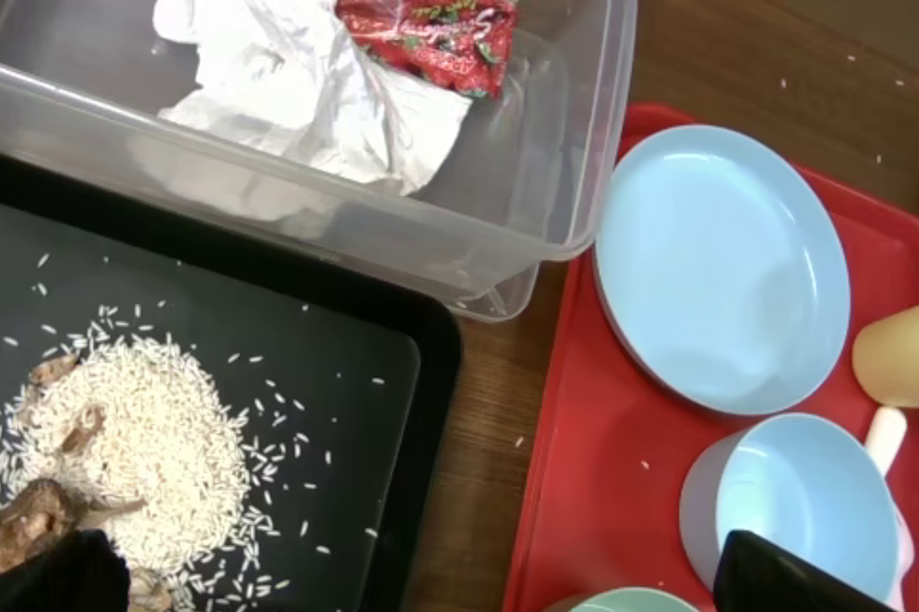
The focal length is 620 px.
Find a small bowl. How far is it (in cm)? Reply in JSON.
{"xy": [786, 483], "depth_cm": 36.8}
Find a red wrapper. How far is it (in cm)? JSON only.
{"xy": [444, 40], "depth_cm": 35.1}
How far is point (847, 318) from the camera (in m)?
0.39
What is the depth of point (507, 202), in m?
0.37
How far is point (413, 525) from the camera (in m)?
0.28
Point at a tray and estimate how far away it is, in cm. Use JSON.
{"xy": [621, 439], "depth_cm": 35.5}
